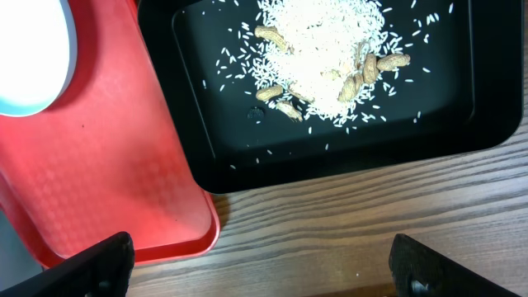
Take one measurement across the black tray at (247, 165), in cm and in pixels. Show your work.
Physical size ≈ 27.9 cm
Edge pixels: (165, 96), (522, 96)
Size in the image = 522 - 165 = 357 px
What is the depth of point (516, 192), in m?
0.245
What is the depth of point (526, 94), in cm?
21.3
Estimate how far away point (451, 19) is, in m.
0.213
